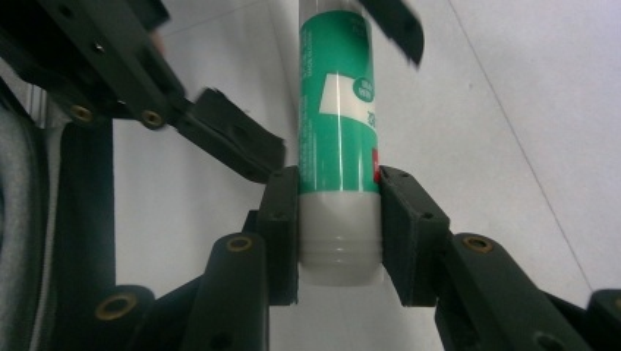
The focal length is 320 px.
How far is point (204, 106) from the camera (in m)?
0.108
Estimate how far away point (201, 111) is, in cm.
10.5
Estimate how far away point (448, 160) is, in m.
0.140
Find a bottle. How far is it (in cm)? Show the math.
Position in the image: (339, 165)
Endpoints: (299, 144), (377, 141)
Span in the image = sqrt((377 - 299)^2 + (144 - 141)^2) = 78 px
Actual span ≈ 2.0 cm
Distance from the camera = focal length * actual span / span in the image = 320 * 2.0 / 78 = 8.2 cm
